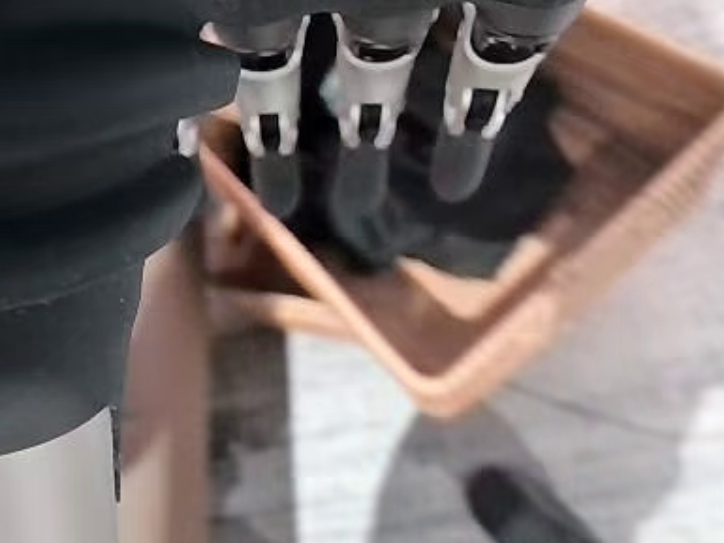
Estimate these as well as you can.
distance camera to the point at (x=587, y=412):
600 mm
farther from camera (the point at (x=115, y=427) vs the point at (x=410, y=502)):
The point at (x=410, y=502)
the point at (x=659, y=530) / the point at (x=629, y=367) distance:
152 mm
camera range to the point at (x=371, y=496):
593 mm
